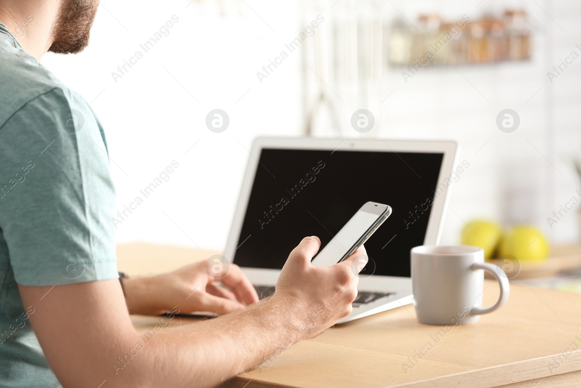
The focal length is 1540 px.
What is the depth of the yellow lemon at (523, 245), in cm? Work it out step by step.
Endpoints: (498, 246), (548, 246)
Actual size: about 9.7 cm
Apparent size = 548 - 498 = 50 px
Depth = focal length * actual size / apparent size = 1540 * 9.7 / 50 = 298.8 cm
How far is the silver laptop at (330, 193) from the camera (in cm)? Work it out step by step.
Endpoints: (230, 228), (441, 228)
Actual size: about 29.8 cm
Apparent size = 441 - 230 = 211 px
Depth = focal length * actual size / apparent size = 1540 * 29.8 / 211 = 217.5 cm
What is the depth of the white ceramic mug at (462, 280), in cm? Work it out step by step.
Endpoints: (412, 284), (509, 284)
Actual size: about 12.5 cm
Apparent size = 509 - 412 = 97 px
Depth = focal length * actual size / apparent size = 1540 * 12.5 / 97 = 198.5 cm
